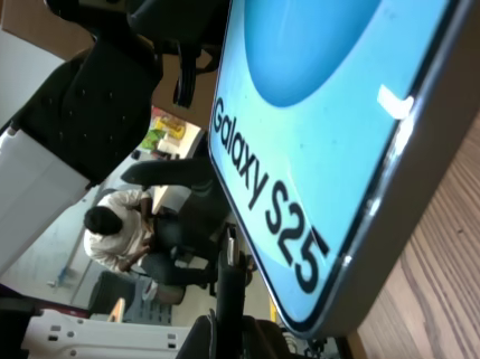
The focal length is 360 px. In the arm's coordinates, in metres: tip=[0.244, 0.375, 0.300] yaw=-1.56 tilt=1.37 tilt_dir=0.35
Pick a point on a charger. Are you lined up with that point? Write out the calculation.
Charger: pixel (229, 295)
Going straight down, the gripper lands: right of the picture
Gap right in the picture ≈ 0.012 m, ignoring height (the point only appears left of the landing spot because of the viewpoint)
Gap up in the picture ≈ 0.003 m
Picture right, in the arm's axes = (cos(yaw), sin(yaw)) = (cos(-1.56), sin(-1.56)) = (0.011, -1.000)
Picture up, in the arm's axes = (-sin(yaw), cos(yaw)) = (1.000, 0.011)
Move = gap right · picture right + gap up · picture up = 0.012 · (0.011, -1.000) + 0.003 · (1.000, 0.011) = (0.003, -0.012) m
Goal = tip + move = (0.244, 0.375) + (0.003, -0.012) = (0.247, 0.363) m
Length of the move = √(0.003² + (-0.012)²) = 0.012 m
Lined up (within 0.02 m)? 0.012 < 0.02, so yes
